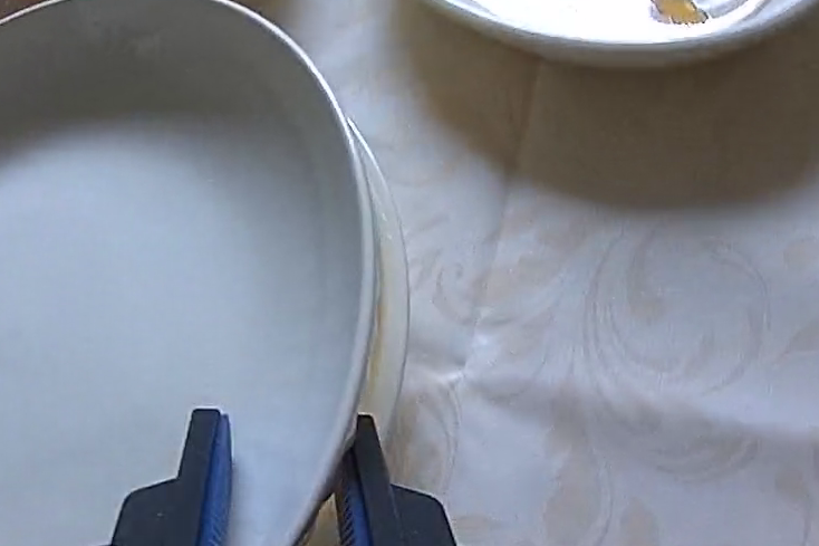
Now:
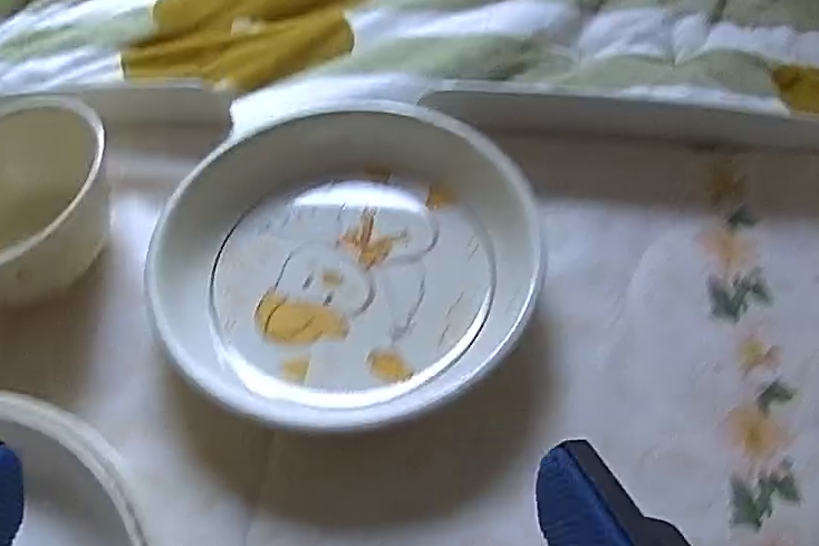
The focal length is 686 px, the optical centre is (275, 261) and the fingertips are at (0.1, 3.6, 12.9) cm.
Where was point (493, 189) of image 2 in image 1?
out of view
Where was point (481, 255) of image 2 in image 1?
out of view
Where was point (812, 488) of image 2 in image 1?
out of view
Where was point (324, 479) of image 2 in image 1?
[604, 140]
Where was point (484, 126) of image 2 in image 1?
out of view
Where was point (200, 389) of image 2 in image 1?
[440, 6]
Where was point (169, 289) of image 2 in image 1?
out of view
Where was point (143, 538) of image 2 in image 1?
[370, 201]
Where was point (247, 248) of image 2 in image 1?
out of view
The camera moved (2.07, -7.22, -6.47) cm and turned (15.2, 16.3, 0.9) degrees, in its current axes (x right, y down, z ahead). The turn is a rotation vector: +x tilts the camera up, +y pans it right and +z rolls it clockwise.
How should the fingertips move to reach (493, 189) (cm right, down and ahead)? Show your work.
In image 1: out of view, so can't triangulate
Estimated depth ~ 31.7 cm
Right of the camera ~ 10.5 cm
Down from the camera ~ -3.5 cm
From the fingertips = (right, down, depth) - fingertips = (10.5, -3.5, 31.7) - (0.1, 3.6, 12.9) = (10.4, -7.1, 18.8) cm
Is that point where the fingertips would close? no
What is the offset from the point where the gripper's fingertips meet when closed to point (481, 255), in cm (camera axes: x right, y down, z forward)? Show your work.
In image 1: out of view, so can't triangulate
Estimated depth ~ 31.6 cm
Right of the camera ~ 9.8 cm
Down from the camera ~ -0.3 cm
From the fingertips = (right, down, depth) - fingertips = (9.8, -0.3, 31.6) - (0.1, 3.6, 12.9) = (9.7, -3.9, 18.7) cm
Is that point where the fingertips would close? no
